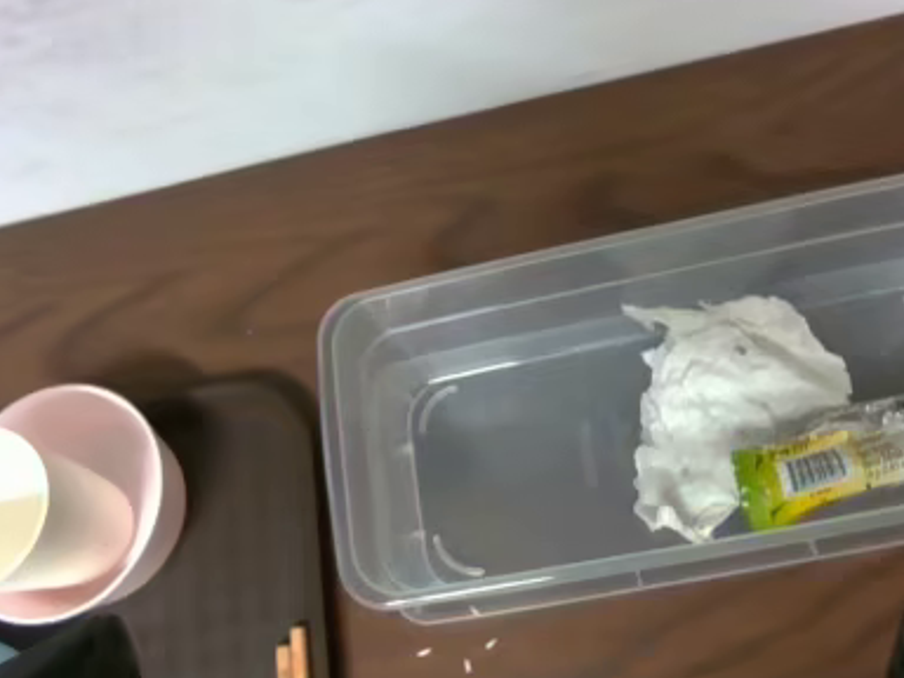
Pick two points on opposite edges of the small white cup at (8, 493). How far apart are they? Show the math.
Actual span ≈ 7.3 cm
Edge pixels: (3, 429), (17, 589)
Apparent span = sqrt((17 - 3)^2 + (589 - 429)^2) = 161 px
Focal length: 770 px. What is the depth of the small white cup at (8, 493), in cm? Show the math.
Distance = focal length * actual span / apparent span = 770 * 7.3 / 161 = 34.9 cm
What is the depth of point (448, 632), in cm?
38.0
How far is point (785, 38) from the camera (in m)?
0.45
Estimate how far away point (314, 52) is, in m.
0.41
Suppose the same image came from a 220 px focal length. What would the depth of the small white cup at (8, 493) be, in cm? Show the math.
Distance = focal length * actual span / apparent span = 220 * 7.3 / 161 = 10.0 cm
